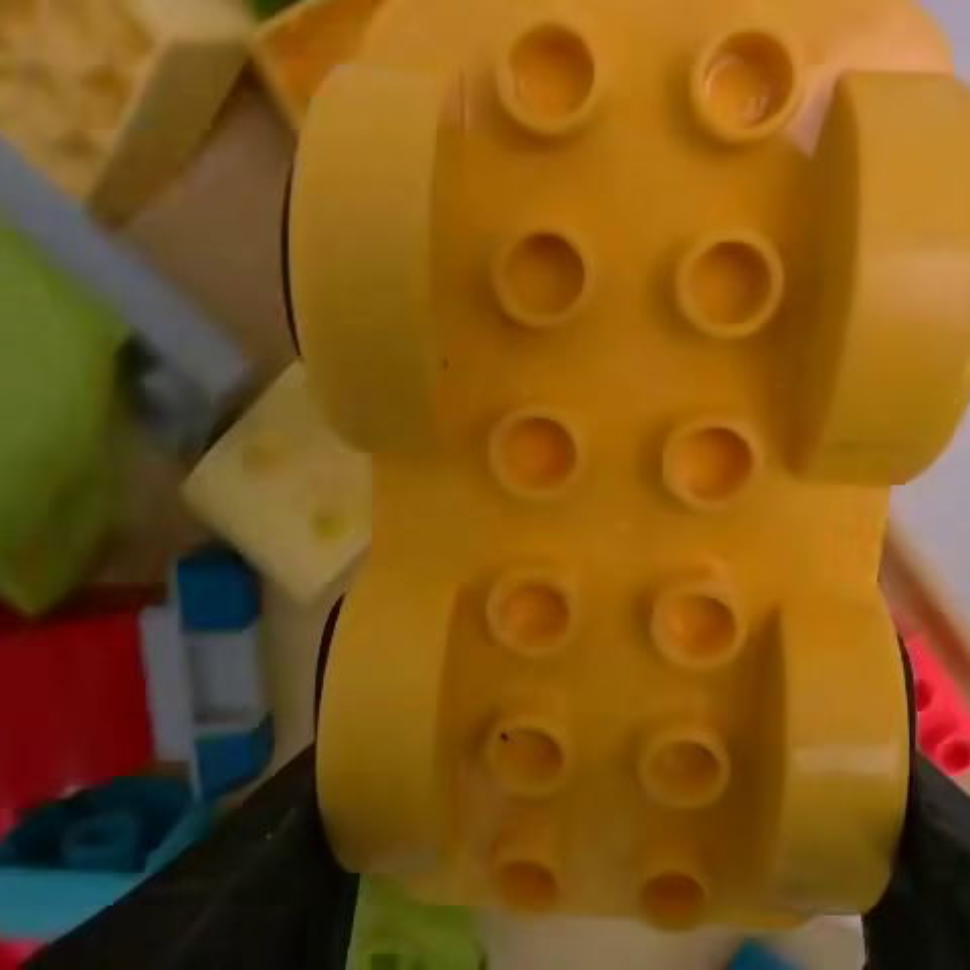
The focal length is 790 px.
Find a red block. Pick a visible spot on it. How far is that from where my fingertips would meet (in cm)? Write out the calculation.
Where the fingertips would meet: pixel (587, 779), depth ≈ 9.5 cm
Red block: pixel (37, 708), depth ≈ 14.4 cm
Forward = object depth - fingertip depth = 14.4 - 9.5 = 4.9 cm
Right of the fingertips ≈ -10.1 cm
Down from the fingertips ≈ 0.5 cm
Distance = √(forward² + right² + down²) = √(4.9² + (-10.1)² + 0.5²) = 11.2 cm
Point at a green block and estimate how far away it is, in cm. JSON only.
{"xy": [15, 342], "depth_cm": 11.1}
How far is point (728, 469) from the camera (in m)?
0.075
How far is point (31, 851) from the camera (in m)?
0.156
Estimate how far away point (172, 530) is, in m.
0.163
